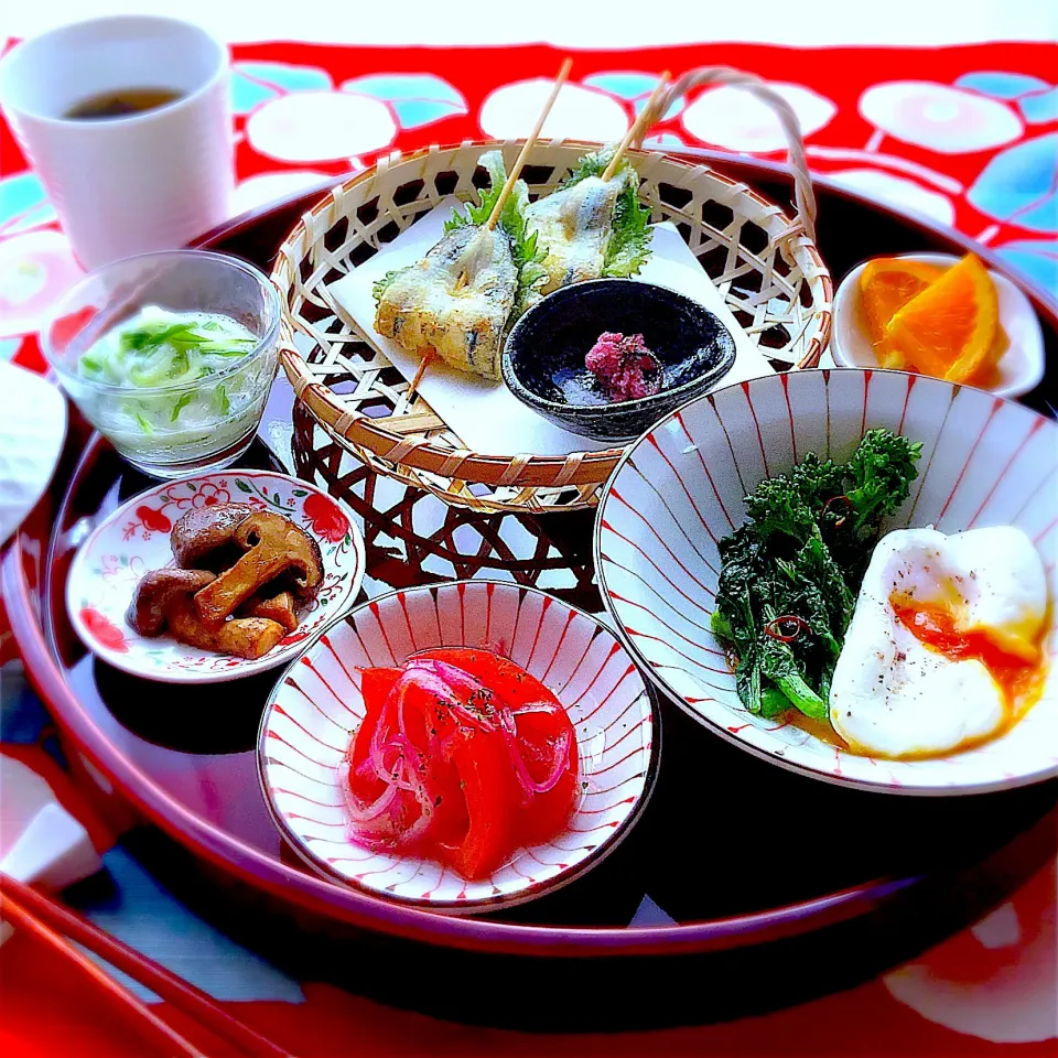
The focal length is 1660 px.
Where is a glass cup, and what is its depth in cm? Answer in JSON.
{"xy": [171, 407], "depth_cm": 53.1}
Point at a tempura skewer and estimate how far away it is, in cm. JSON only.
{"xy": [500, 204], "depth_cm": 57.9}
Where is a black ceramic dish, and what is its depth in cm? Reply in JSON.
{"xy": [581, 327], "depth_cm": 56.8}
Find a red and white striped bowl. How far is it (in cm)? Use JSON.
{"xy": [483, 624], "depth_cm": 49.5}
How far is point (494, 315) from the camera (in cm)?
56.6
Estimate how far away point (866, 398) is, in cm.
50.9
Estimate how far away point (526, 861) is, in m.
0.446
